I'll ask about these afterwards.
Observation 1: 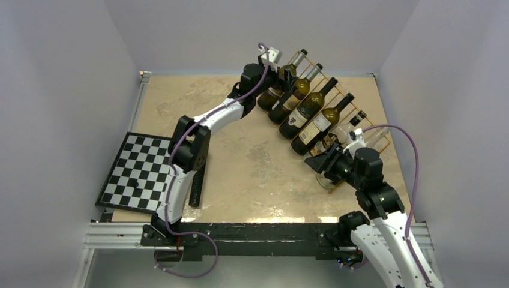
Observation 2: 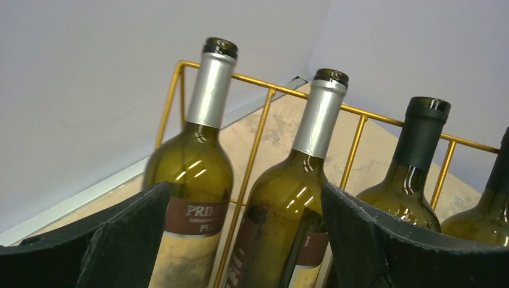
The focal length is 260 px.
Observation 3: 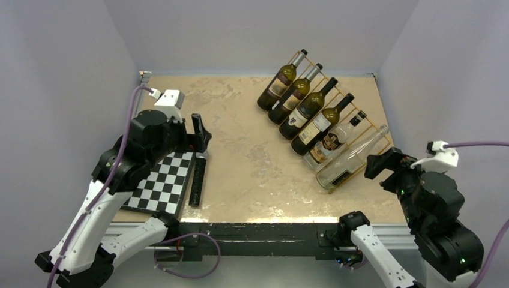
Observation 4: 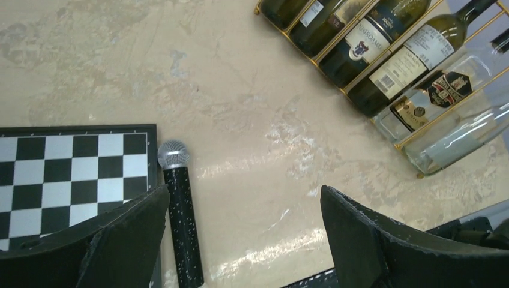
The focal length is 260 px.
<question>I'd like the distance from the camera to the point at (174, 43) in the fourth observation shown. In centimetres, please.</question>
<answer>Approximately 49.2 centimetres</answer>
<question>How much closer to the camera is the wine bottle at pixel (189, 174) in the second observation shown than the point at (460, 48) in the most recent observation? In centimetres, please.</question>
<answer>25.0 centimetres</answer>
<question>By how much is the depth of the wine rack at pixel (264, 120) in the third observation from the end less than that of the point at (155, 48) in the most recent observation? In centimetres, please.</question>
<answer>25.3 centimetres</answer>
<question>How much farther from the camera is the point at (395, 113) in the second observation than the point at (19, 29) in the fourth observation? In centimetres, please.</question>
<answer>12.0 centimetres</answer>
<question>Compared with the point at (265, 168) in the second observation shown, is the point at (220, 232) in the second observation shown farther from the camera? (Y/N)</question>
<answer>N</answer>
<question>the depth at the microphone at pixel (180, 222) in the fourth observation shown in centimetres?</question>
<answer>Approximately 39.5 centimetres</answer>
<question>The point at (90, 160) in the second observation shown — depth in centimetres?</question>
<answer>Approximately 35.0 centimetres</answer>
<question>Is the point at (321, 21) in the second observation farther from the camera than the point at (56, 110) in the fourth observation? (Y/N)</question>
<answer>Y</answer>
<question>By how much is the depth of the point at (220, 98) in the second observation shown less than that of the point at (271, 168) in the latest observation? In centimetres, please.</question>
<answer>28.2 centimetres</answer>
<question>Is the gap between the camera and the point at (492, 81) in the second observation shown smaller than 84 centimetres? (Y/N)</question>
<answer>Y</answer>
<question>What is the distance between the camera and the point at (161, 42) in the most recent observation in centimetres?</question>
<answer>Approximately 48.6 centimetres</answer>
